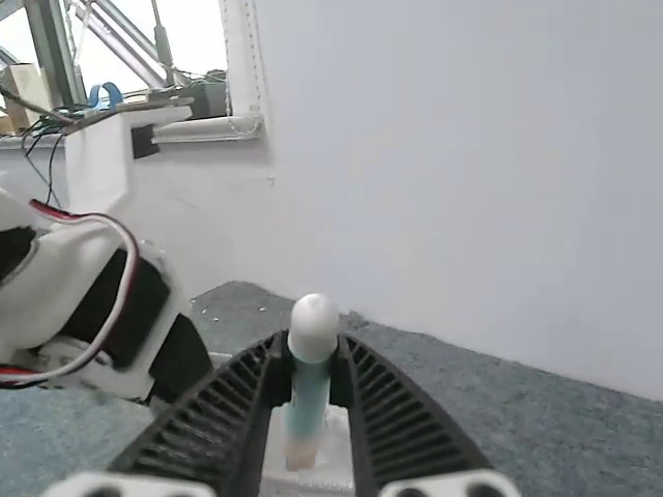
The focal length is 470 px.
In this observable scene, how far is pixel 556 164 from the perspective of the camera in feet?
1.25

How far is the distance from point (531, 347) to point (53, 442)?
1.455 feet

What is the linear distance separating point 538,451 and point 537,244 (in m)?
0.17

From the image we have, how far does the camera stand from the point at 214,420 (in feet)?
0.29

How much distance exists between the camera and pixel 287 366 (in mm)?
119

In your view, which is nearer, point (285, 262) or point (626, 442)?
point (626, 442)

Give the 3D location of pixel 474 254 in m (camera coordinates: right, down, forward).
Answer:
(0.128, 0.005, 0.448)

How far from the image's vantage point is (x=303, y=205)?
22.73 inches

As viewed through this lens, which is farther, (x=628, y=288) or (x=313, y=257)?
(x=313, y=257)

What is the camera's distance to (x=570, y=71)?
0.36 meters

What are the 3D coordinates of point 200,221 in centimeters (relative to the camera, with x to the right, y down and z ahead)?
(-22.0, -4.4, 72.9)

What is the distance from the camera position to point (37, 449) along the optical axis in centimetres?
41.1

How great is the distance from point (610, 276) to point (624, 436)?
12.2 centimetres

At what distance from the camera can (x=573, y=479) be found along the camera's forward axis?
12.75 inches

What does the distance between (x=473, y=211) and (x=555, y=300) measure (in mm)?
106

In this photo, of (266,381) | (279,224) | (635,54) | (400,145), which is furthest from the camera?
(279,224)

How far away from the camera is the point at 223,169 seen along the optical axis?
2.156 ft
